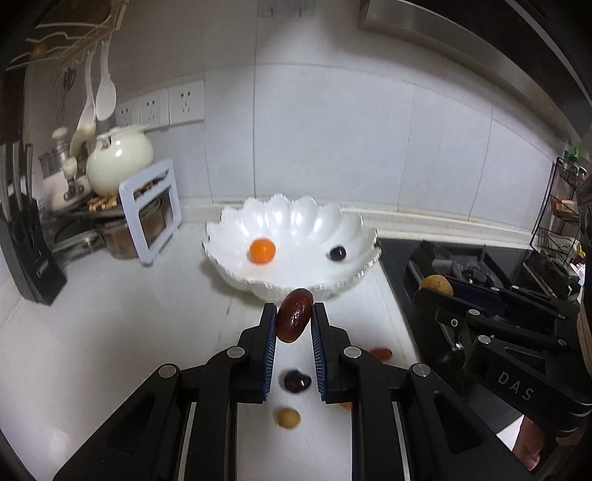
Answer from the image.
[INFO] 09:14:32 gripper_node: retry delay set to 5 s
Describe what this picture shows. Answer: A black two-fingered gripper holds a dark reddish-brown oval object above a kitchen counter with a scalloped dish, small round items, a knife block and a stove.
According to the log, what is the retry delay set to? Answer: 5 s
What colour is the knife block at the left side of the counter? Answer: The knife block is black.
By how much does the camera's distance to the white frame stand near [152, 211] exceed its distance to the cream teapot near [118, 161] (millimeters)? Leave out the unit. Answer: 87
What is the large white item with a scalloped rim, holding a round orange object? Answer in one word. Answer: Bowl
